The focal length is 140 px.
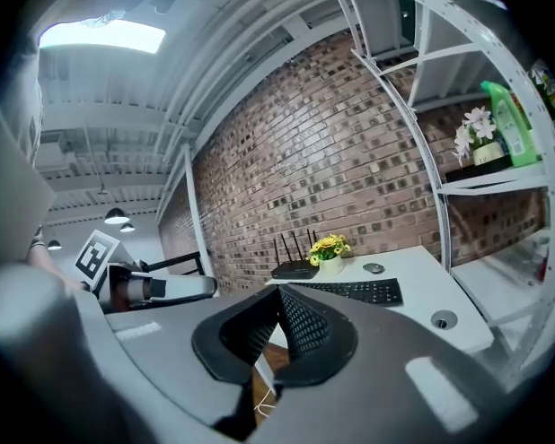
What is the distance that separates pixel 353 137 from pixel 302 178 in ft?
1.29

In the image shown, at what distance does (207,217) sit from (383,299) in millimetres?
1906

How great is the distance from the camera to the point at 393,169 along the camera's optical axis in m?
0.53

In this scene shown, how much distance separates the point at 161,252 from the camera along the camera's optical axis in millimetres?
3682

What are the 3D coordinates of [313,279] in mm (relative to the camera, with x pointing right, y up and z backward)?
(173, -275, -608)

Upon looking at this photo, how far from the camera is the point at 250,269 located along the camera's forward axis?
4.201ft

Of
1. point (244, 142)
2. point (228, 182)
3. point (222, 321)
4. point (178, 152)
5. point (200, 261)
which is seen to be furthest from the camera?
point (178, 152)

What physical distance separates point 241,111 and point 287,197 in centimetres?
104.2

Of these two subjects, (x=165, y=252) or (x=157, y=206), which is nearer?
(x=157, y=206)

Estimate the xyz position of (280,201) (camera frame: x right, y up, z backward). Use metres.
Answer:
(0.023, 0.149, -0.966)

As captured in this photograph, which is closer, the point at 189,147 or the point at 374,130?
the point at 374,130

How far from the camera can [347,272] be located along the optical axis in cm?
57.0

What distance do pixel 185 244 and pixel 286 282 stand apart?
2.67 meters

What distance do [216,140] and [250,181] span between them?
2.716ft

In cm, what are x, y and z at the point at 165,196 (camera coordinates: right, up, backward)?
(-293.6, 64.3, -293.1)

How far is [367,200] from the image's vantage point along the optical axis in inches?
24.88

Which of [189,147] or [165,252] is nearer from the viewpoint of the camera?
[189,147]

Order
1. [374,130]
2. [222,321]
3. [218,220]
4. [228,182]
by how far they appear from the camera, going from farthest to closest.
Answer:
[218,220] → [228,182] → [374,130] → [222,321]

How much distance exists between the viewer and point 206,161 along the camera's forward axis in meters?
1.58

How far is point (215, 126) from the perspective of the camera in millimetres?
1360

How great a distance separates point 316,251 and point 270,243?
1.676 feet

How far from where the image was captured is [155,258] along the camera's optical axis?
11.365 feet

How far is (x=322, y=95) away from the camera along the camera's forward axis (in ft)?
2.14
